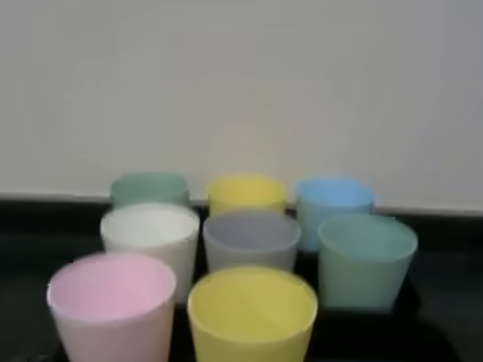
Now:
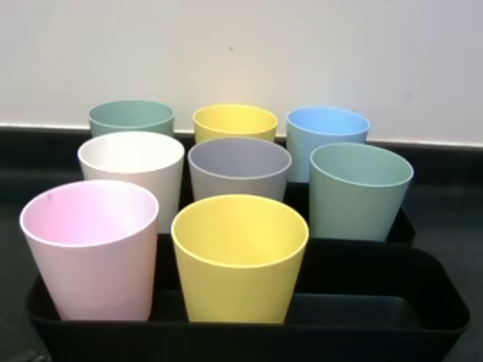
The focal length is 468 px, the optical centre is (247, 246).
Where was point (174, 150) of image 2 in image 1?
[189, 222]
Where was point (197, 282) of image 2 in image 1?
[211, 356]
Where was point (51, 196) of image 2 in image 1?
[75, 272]
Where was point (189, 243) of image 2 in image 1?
[204, 318]
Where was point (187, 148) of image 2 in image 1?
[202, 219]
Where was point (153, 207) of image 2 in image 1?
[169, 282]
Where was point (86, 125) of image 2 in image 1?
[107, 195]
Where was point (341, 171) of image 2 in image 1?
[347, 242]
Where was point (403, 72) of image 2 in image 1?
[404, 145]
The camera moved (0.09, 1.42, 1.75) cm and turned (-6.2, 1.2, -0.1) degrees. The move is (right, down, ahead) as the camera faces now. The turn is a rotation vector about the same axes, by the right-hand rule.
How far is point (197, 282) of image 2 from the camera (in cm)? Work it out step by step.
Same point in image 1: (211, 356)
Lens distortion: small
Without the rotation = (211, 356) rotated by (6.2, -1.2, 0.1) degrees = (202, 304)
Shift in y = 304 - 282 = 22 px
Pixels from centre = 304 - 246 = 58 px
Depth = (focal length * move down - pixels from centre * move ahead) / shift = (468 * 1.42 - 58 * 1.75) / 22 = (664.56 - 101.5) / 22 = 563.06 / 22 = 25.6 cm
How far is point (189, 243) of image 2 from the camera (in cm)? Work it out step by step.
Same point in image 1: (204, 318)
Lens distortion: small
Without the rotation = (204, 318) rotated by (6.2, -1.2, 0.1) degrees = (195, 267)
Shift in y = 267 - 243 = 24 px
Pixels from centre = 267 - 246 = 21 px
Depth = (focal length * move down - pixels from centre * move ahead) / shift = (468 * 1.42 - 21 * 1.75) / 24 = (664.56 - 36.75) / 24 = 627.81 / 24 = 26.2 cm
